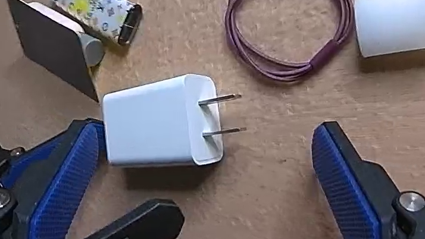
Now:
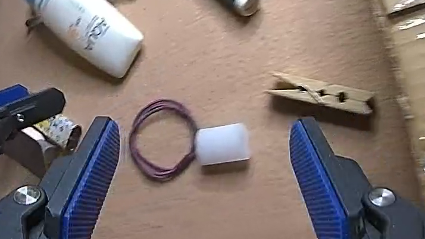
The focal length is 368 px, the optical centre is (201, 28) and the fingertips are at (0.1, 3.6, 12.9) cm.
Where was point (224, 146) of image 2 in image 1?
[400, 24]
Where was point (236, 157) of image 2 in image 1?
[420, 42]
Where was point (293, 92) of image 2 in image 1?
out of view
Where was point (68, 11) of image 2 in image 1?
out of view
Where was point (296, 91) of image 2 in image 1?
out of view
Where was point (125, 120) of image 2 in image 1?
out of view
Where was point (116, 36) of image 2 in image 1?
out of view
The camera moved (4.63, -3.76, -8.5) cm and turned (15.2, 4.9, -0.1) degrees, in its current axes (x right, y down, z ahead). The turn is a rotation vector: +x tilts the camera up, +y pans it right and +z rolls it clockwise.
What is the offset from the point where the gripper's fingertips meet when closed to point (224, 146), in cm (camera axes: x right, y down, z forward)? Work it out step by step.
Match in image 1: (400, 24)
Lens distortion: too large to triangulate
Depth by eye ≈ 19.6 cm
Right of the camera ≈ 1.3 cm
Down from the camera ≈ 6.5 cm
From the fingertips = (right, down, depth) - fingertips = (1.3, 6.5, 19.6) - (0.1, 3.6, 12.9) = (1.2, 2.9, 6.7) cm
Between the fingers? no
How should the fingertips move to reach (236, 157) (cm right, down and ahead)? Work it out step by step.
Match in image 1: (420, 42)
Lens distortion: too large to triangulate
Depth by eye ≈ 19.3 cm
Right of the camera ≈ 1.9 cm
Down from the camera ≈ 7.1 cm
From the fingertips = (right, down, depth) - fingertips = (1.9, 7.1, 19.3) - (0.1, 3.6, 12.9) = (1.8, 3.5, 6.4) cm
Between the fingers? no
